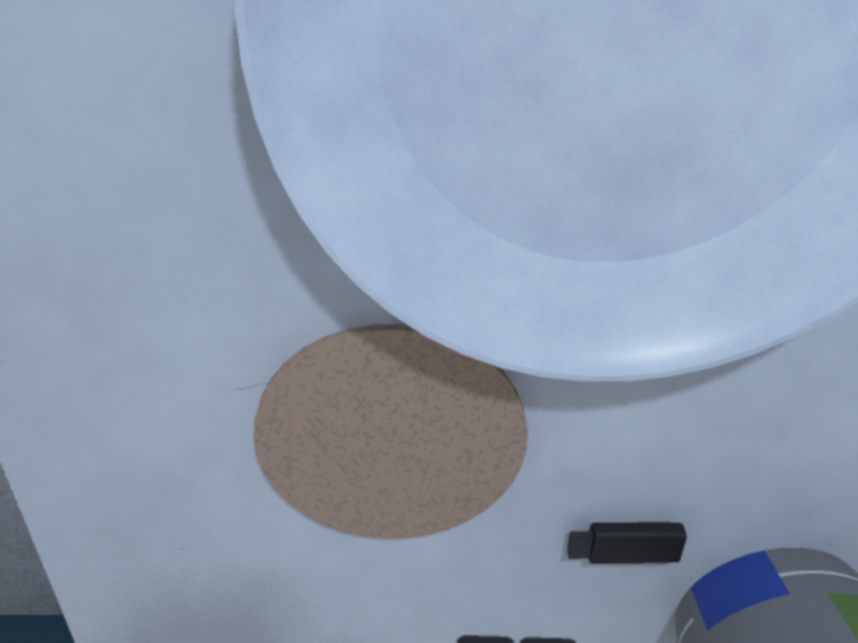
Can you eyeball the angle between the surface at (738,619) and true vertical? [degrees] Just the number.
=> 12
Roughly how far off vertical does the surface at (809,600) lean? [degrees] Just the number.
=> 12
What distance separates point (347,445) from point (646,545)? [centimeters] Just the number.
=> 13.2
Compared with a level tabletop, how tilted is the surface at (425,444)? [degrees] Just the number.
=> 0
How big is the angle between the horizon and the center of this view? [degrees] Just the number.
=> 58
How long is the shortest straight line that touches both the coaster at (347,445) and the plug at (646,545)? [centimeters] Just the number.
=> 3.7
